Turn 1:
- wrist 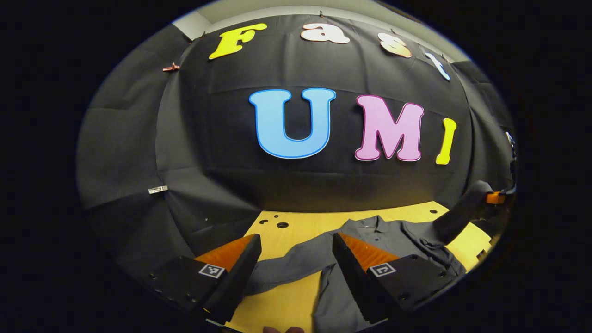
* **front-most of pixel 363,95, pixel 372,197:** Pixel 363,95.
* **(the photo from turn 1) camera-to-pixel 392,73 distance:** 41.2 cm.
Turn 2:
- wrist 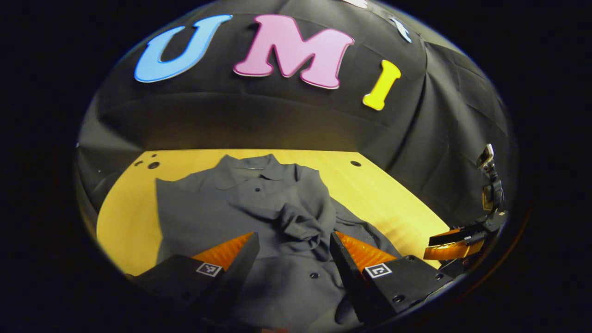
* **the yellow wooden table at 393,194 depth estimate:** 44.7 cm.
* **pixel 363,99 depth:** 48.3 cm.
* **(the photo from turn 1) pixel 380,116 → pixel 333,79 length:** 25.4 cm.
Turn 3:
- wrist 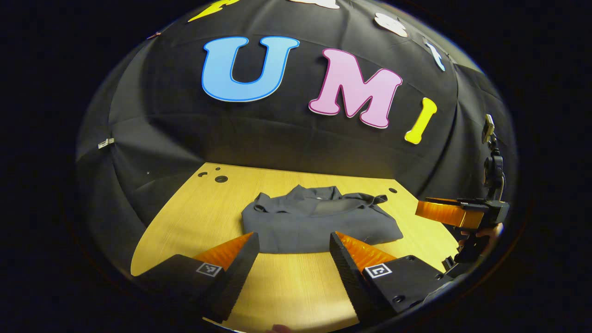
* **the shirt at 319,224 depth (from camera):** 39.8 cm.
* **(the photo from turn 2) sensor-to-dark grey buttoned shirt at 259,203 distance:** 31.9 cm.
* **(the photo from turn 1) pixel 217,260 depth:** 7.9 cm.
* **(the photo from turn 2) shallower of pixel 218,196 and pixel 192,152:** Pixel 218,196.
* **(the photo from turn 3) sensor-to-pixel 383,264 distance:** 6.8 cm.
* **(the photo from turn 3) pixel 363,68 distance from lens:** 34.6 cm.
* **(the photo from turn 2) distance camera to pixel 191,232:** 20.4 cm.
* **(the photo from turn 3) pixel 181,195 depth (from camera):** 41.9 cm.
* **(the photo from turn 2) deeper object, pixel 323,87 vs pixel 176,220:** Pixel 323,87.
